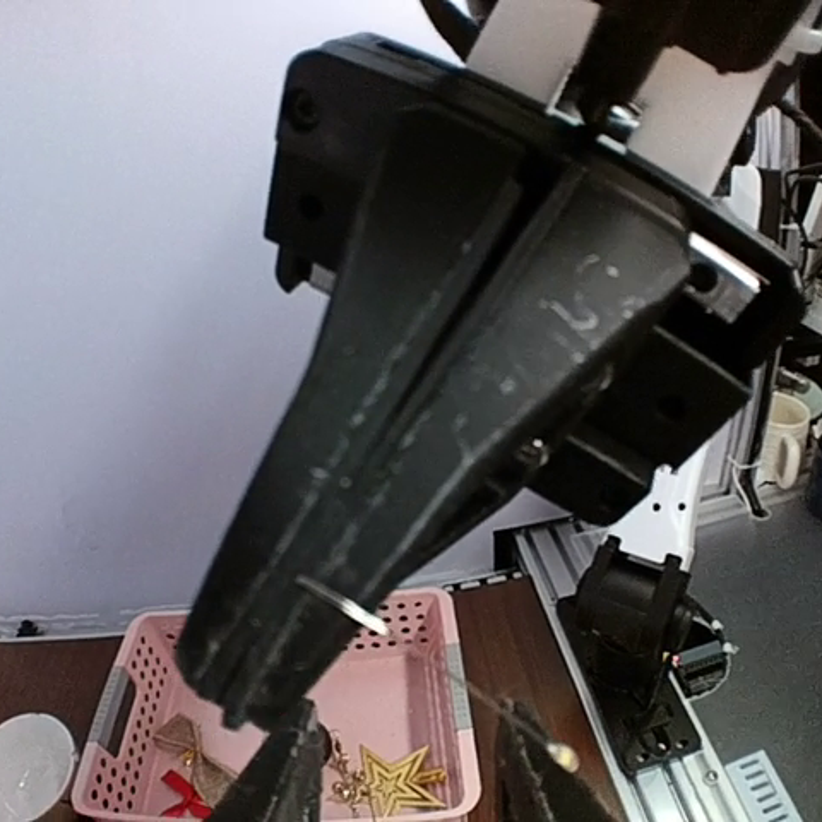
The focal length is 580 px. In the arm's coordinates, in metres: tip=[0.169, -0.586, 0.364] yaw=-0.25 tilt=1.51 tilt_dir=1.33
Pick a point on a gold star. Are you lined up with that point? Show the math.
Gold star: pixel (394, 786)
Going straight down, the gripper lands at: (410, 727)
Gap right in the image ~ -0.059 m
Gap up in the image ~ 0.160 m, after correcting for the viewing angle (in raw pixels, the point is below the landing spot)
Image right, in the arm's axes = (cos(yaw), sin(yaw)) = (cos(-0.25), sin(-0.25)) = (0.969, -0.247)
Image up, in the arm's axes = (-sin(yaw), cos(yaw)) = (0.247, 0.969)
Move = gap right * image right + gap up * image up = -0.059 * (0.969, -0.247) + 0.160 * (0.247, 0.969) = (-0.018, 0.170) m
New position = tip + move = (0.169, -0.586) + (-0.018, 0.170) = (0.151, -0.416) m
Length of the move = sqrt((-0.018)**2 + 0.170**2) = 0.171 m
Lined up (within 0.02 m)? 0.171 >= 0.02, so no
